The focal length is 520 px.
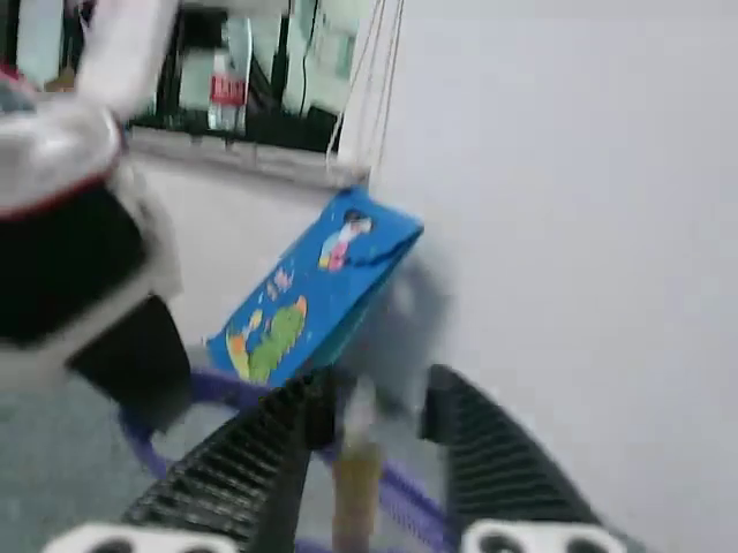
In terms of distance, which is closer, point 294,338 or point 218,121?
point 294,338

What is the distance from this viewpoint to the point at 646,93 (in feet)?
1.403

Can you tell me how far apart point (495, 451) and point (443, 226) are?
482 millimetres

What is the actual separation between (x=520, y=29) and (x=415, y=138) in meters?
0.156

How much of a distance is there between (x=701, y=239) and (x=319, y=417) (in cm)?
39.1

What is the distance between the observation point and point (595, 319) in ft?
1.477

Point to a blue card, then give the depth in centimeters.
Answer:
[317, 294], 55.7 centimeters

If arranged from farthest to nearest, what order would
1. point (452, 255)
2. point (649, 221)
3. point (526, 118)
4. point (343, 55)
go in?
1. point (343, 55)
2. point (452, 255)
3. point (526, 118)
4. point (649, 221)

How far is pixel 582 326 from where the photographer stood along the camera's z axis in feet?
1.501

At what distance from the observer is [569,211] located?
469 millimetres

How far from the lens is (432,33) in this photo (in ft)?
1.940

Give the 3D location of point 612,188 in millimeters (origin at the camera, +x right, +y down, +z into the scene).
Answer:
(197, -76, 444)

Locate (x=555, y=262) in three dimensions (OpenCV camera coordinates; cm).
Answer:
(16.0, -1.4, 47.6)

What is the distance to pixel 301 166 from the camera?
2.290ft

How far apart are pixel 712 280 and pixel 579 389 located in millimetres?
140

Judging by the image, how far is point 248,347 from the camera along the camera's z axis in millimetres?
582

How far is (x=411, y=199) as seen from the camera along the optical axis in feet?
1.975

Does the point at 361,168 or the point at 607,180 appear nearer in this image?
the point at 607,180
